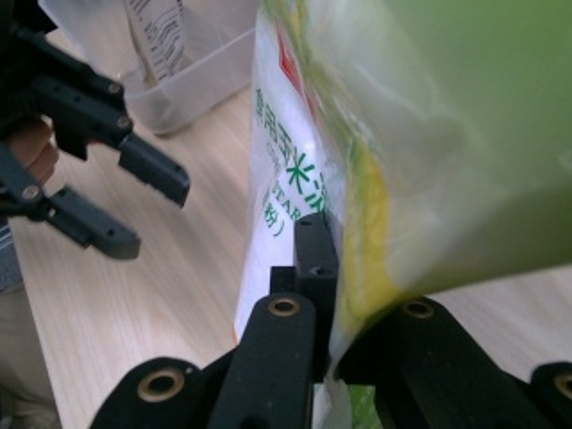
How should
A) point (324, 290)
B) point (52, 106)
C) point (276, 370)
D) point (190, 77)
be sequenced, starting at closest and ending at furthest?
point (276, 370) < point (324, 290) < point (52, 106) < point (190, 77)

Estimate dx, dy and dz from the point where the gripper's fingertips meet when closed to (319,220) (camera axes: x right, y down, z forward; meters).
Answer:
(-0.001, -0.005, -0.010)

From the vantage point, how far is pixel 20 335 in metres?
0.341

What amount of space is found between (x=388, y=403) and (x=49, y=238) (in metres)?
0.303

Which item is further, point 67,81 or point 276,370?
point 67,81

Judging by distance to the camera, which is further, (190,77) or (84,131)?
(190,77)

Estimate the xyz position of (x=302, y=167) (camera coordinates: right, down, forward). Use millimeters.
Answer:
(5, -14, 114)

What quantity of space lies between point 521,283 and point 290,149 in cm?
16.7

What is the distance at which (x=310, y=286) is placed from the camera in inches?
3.06

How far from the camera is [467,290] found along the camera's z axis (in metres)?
0.214

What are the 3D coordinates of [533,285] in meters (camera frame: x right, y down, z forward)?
(0.135, 0.038, 0.209)

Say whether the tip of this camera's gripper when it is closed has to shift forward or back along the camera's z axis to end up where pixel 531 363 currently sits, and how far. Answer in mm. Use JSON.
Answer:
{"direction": "forward", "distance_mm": 76}

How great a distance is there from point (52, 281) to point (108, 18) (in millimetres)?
250

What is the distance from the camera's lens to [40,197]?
160 millimetres

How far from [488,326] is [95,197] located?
0.290 meters

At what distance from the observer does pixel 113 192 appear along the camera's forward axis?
0.312 metres

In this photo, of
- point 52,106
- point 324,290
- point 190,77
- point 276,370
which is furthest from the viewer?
point 190,77

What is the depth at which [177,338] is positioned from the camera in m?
0.230

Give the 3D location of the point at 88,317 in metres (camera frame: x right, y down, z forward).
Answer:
(-0.127, 0.066, 0.250)

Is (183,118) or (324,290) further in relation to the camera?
(183,118)

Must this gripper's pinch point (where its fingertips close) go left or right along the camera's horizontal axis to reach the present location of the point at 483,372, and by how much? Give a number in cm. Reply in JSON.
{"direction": "right", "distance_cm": 1.8}

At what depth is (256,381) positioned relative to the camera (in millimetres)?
53

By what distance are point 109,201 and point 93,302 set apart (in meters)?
0.086

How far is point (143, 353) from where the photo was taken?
0.229 meters

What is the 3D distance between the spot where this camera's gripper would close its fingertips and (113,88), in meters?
0.155

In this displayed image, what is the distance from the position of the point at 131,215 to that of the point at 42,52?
129mm

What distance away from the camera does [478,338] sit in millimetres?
199
